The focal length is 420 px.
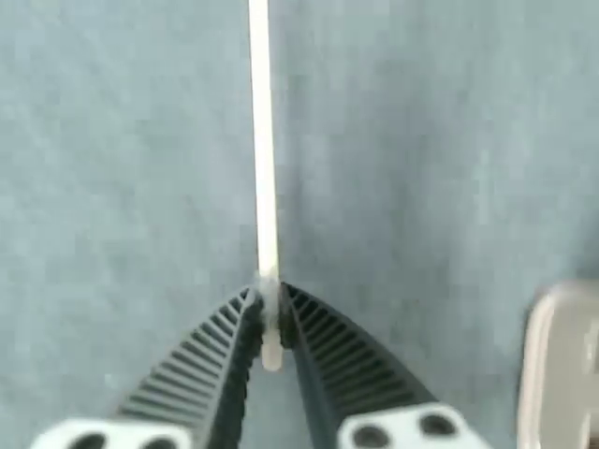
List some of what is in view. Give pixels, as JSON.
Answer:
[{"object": "held chopstick", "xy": [263, 140]}]

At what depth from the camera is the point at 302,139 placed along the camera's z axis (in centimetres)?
16.8

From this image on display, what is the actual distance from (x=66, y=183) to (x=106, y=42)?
5.6 cm

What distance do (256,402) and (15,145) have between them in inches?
4.96

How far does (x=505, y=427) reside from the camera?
0.159 metres

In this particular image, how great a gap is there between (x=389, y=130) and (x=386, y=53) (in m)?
0.034

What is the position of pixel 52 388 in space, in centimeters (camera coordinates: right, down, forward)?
(-8.2, 5.4, 14.1)

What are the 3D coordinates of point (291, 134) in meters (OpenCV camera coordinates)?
(-0.003, -0.036, 0.168)

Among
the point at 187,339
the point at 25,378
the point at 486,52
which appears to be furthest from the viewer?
the point at 486,52

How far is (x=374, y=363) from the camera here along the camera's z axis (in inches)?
3.73

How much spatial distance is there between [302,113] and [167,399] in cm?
12.0

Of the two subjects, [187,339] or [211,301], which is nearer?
[187,339]

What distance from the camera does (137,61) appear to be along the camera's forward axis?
162 millimetres

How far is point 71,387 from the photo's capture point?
14.1cm

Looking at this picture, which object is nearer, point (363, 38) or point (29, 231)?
point (29, 231)

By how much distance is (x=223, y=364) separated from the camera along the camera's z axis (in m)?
0.095

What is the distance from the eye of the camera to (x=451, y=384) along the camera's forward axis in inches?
6.30

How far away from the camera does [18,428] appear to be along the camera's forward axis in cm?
13.7
